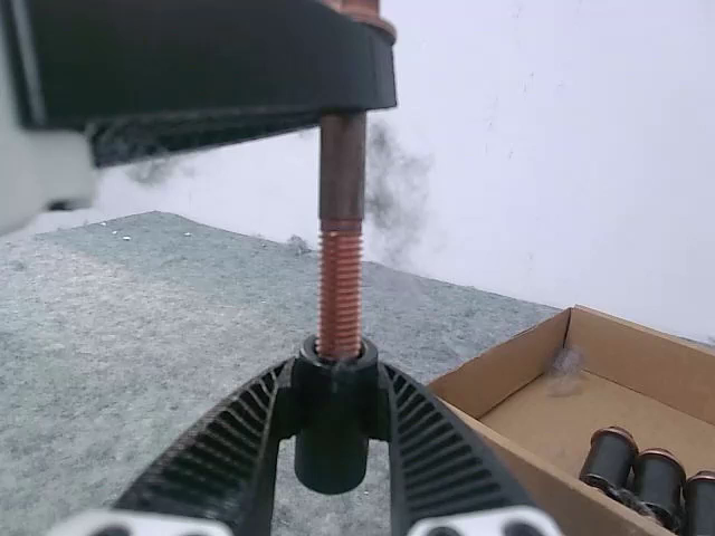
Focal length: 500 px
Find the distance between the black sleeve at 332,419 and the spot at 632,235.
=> 0.366 meters.
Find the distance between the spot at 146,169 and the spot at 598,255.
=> 0.577 meters.
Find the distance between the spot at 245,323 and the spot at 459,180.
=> 0.231 meters.
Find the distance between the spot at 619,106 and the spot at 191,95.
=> 0.399 meters.
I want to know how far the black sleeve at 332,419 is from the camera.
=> 0.112 meters.
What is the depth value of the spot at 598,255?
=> 0.418 meters.
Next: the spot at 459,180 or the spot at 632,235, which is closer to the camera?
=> The spot at 632,235.
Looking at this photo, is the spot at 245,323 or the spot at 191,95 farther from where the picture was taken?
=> The spot at 245,323.
